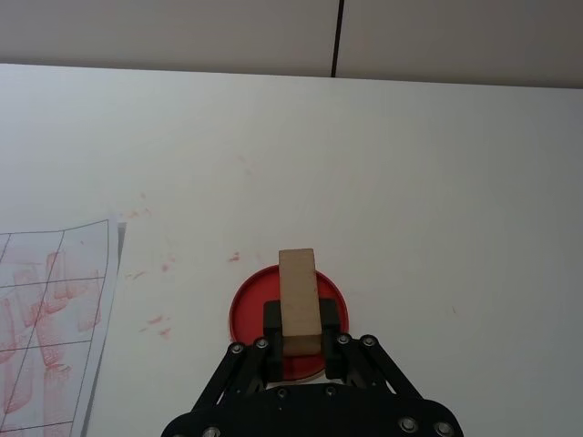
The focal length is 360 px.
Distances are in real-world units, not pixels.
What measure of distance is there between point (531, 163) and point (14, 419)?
0.379 m

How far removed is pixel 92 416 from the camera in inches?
7.12

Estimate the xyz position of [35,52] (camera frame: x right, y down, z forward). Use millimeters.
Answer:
(-255, -168, 358)

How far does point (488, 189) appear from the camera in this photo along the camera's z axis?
0.271 meters

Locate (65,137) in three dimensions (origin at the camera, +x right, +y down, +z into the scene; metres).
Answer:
(-0.180, -0.066, 0.288)

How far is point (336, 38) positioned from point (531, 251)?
23.9 cm

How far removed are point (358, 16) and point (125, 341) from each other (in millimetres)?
311

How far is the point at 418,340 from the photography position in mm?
206

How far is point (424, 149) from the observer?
0.290 metres

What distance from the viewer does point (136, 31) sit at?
0.336 meters

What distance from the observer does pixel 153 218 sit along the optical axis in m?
0.251

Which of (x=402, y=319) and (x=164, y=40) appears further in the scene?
(x=164, y=40)

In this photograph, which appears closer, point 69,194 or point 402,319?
point 402,319

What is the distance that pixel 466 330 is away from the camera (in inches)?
8.30

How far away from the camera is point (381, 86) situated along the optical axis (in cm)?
33.2

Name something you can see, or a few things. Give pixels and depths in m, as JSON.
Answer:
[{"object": "stamp", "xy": [299, 300], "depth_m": 0.164}]

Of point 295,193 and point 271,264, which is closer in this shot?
point 271,264

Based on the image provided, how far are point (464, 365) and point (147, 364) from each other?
17.6 centimetres
